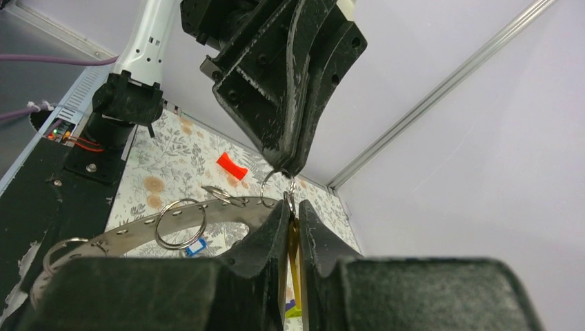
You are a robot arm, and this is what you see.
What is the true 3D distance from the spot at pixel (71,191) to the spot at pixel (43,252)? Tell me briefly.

About 104 mm.

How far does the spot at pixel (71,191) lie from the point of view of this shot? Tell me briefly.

The depth is 430 mm.

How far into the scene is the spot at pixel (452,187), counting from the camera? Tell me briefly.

Maybe 824 mm.

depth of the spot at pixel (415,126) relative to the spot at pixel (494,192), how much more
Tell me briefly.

262 mm more distance.

